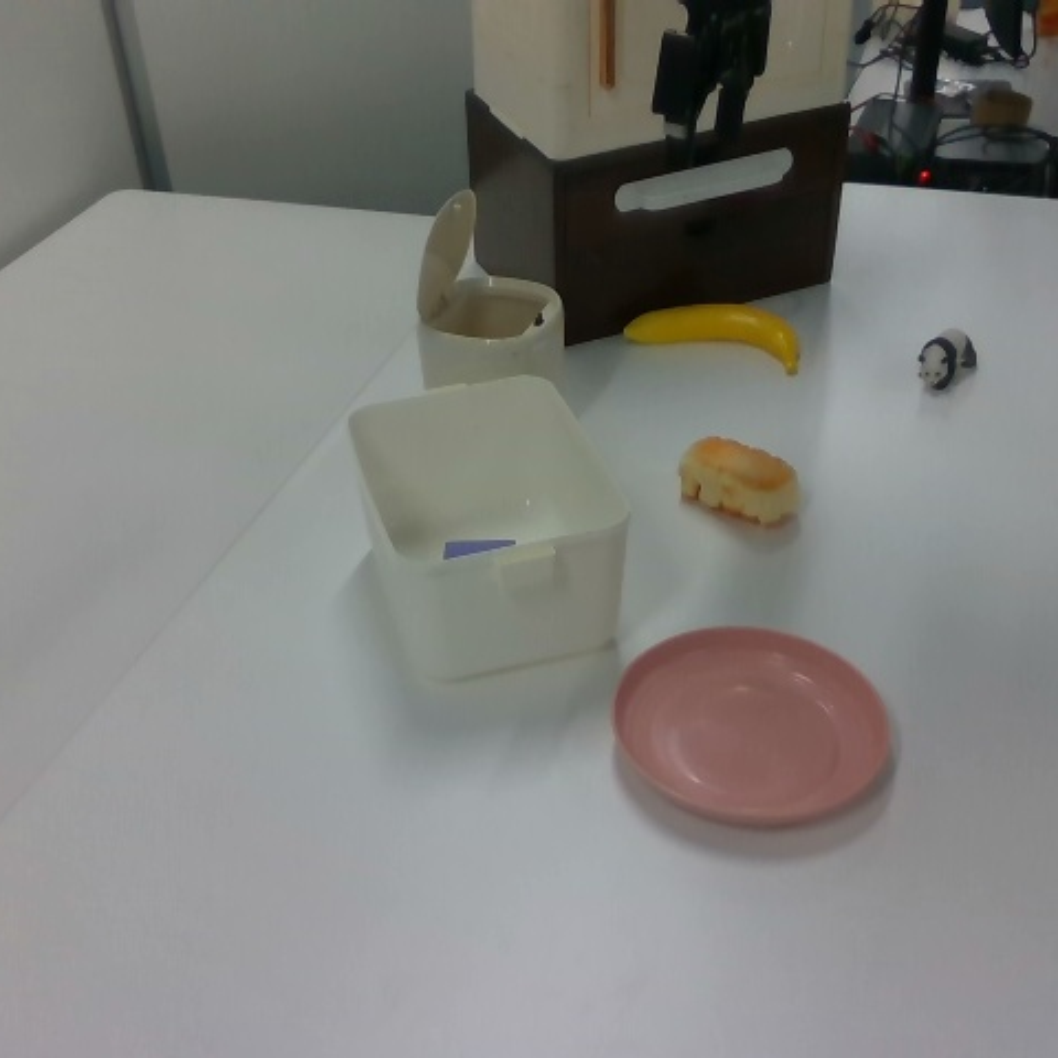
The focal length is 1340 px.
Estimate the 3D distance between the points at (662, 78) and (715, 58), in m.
0.050
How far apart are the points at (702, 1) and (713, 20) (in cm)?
1.7
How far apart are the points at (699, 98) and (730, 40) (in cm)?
4.8
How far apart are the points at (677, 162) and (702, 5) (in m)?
0.114
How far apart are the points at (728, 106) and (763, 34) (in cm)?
6.1
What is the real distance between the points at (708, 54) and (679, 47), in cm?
3.6
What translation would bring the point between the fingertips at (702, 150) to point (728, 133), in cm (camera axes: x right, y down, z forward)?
2.7, -2.2, 2.7
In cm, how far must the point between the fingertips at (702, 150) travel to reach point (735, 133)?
4.5
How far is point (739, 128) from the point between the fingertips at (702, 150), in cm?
4.6
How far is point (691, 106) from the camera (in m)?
1.021
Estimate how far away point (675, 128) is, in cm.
103.2
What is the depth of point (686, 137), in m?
1.038
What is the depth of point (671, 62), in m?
0.995
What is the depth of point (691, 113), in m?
1.020
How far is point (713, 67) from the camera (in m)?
1.018
